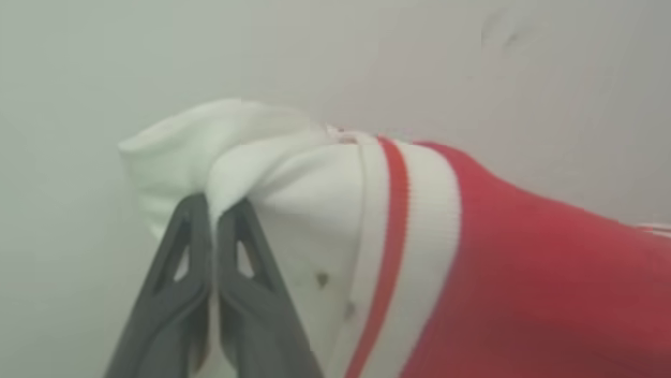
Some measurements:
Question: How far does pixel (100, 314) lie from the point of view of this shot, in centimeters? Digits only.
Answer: 20.1

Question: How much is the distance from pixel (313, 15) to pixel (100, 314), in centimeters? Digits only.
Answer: 14.2

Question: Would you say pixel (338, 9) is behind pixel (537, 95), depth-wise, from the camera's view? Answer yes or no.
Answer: no

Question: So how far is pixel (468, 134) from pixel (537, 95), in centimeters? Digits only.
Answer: 2.9

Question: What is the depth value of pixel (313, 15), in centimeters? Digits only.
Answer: 18.1

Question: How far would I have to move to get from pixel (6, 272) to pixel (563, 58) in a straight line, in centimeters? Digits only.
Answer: 22.6

